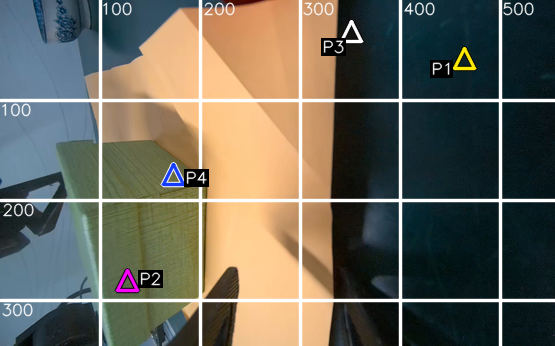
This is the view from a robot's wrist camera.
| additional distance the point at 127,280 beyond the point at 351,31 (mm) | 50 |
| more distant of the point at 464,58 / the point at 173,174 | point at 173,174 |
